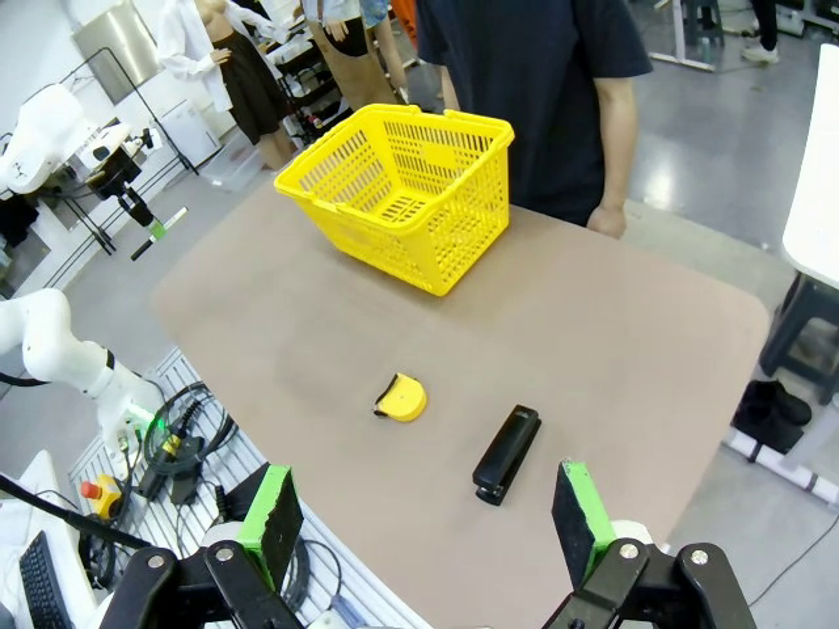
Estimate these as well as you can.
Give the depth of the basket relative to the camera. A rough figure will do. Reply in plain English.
From where the picture was taken, the basket is about 37 in away.

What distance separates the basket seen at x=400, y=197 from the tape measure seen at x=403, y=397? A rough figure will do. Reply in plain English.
As the crow flies, the basket to the tape measure is 18 in.

